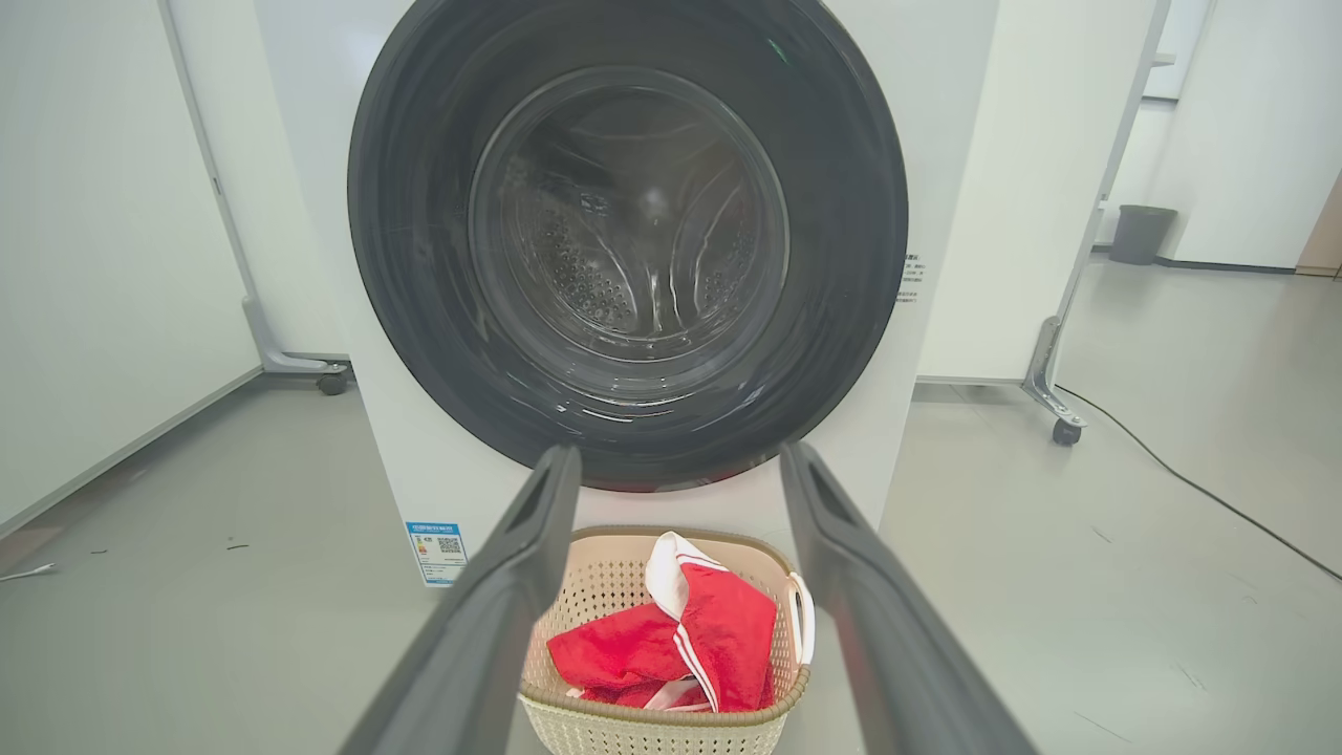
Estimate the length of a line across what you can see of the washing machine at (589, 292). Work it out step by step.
Physical size: about 51.1 cm
Edge pixels: (336, 292), (931, 292)
Size in pixels = 931 - 336 = 595 px
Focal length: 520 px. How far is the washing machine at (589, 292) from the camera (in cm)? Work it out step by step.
Distance from the camera = focal length * physical size / size in pixels = 520 * 51.1 / 595 = 44.7 cm
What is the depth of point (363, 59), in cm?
36.1
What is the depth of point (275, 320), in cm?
99.9
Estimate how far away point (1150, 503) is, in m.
0.75
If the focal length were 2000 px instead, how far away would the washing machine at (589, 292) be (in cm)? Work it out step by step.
Distance from the camera = focal length * physical size / size in pixels = 2000 * 51.1 / 595 = 171.8 cm
